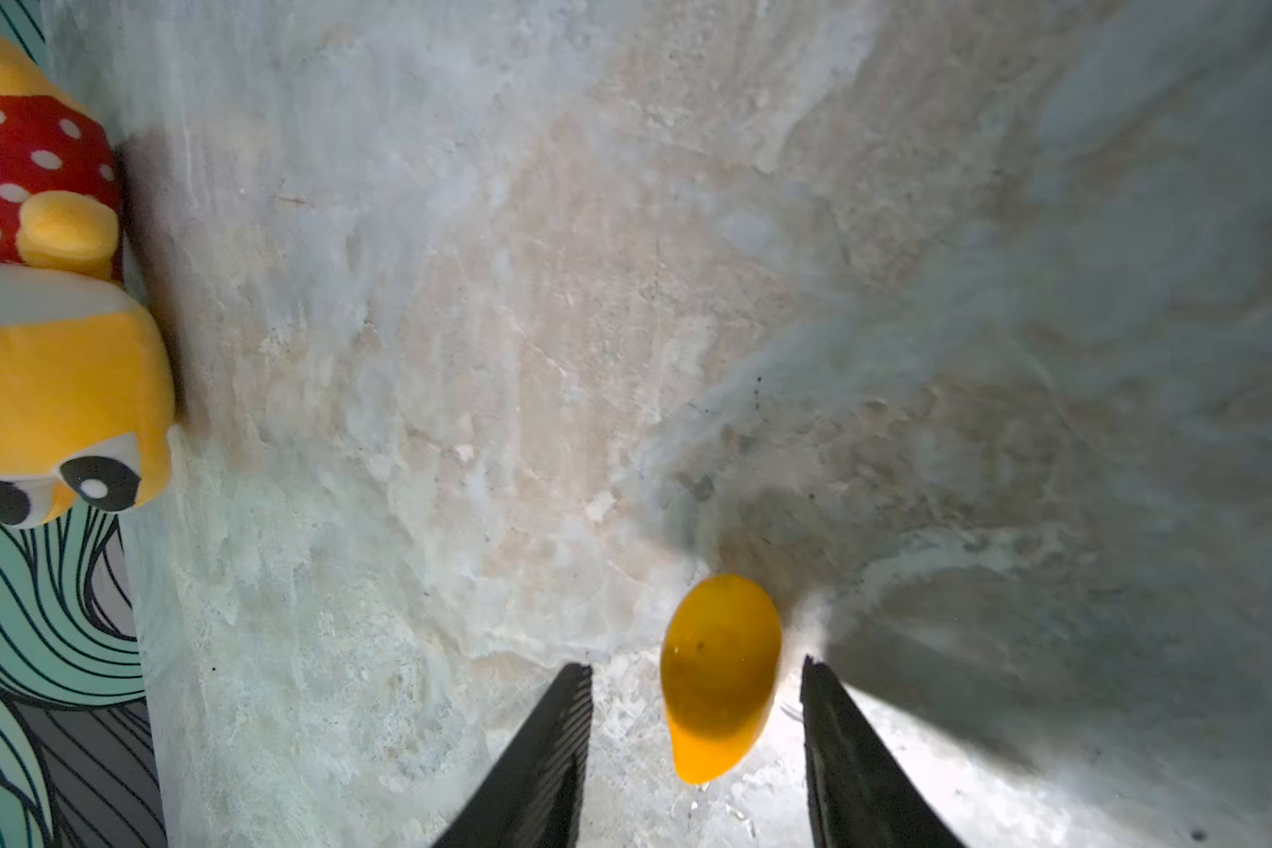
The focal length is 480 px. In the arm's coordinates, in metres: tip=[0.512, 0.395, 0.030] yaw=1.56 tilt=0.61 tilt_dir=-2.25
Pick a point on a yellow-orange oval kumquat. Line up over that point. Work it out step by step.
Yellow-orange oval kumquat: pixel (721, 674)
Going straight down, the gripper lands at: (686, 690)
Error right in the image ≈ 0.007 m
Error up in the image ≈ 0.006 m
Image right, in the arm's axes = (cos(yaw), sin(yaw)) = (cos(1.56), sin(1.56)) = (0.011, 1.000)
Image up, in the arm's axes = (-sin(yaw), cos(yaw)) = (-1.000, 0.011)
Move = error right · image right + error up · image up = 0.007 · (0.011, 1.000) + 0.006 · (-1.000, 0.011) = (-0.006, 0.007) m
Goal = tip + move = (0.512, 0.395) + (-0.006, 0.007) = (0.506, 0.402) m
Distance to move = √((-0.006)² + 0.007²) = 0.009 m
Lined up already (within 0.02 m)? 0.009 < 0.02, so yes
